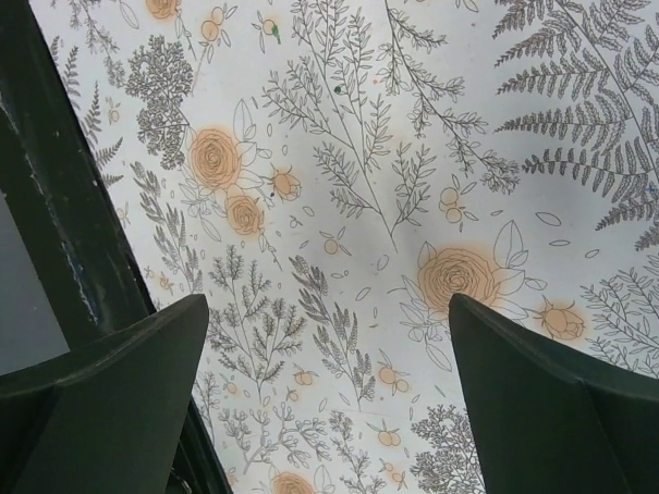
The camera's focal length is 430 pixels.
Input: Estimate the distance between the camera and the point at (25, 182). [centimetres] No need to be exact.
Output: Looks like 37 cm.
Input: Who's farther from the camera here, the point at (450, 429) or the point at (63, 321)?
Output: It's the point at (63, 321).
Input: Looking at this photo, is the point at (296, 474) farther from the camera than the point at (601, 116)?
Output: Yes.
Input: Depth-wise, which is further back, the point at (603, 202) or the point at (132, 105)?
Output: The point at (132, 105) is further.
